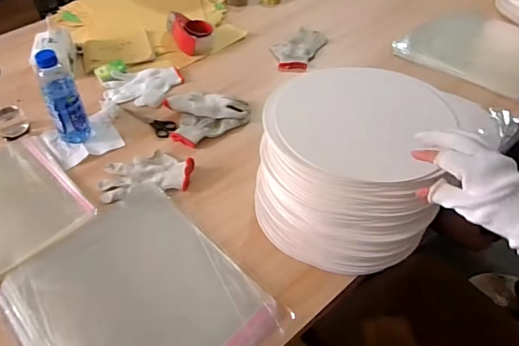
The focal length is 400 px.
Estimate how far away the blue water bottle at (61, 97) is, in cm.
81.6
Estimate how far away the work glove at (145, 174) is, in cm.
78.9
